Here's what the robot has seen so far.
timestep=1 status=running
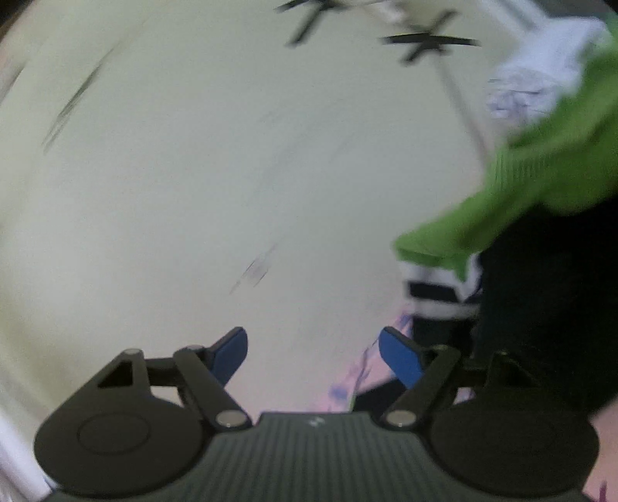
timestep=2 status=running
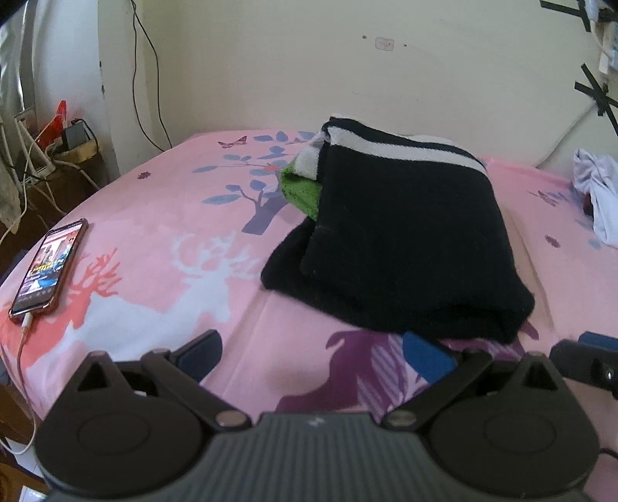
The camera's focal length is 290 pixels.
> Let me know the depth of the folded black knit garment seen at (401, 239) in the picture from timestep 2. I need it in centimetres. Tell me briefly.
19.7 cm, roughly.
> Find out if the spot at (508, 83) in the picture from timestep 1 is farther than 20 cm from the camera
yes
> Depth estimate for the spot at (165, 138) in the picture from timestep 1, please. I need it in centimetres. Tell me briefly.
Around 39.9 cm.
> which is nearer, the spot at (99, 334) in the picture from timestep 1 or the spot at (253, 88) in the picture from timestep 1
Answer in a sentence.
The spot at (253, 88) in the picture from timestep 1 is closest.
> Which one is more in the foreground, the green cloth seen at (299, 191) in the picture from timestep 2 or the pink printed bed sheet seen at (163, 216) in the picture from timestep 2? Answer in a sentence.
The closer one is the green cloth.
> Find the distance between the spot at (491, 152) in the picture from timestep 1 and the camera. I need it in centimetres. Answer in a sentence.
I'd estimate 41.0 cm.
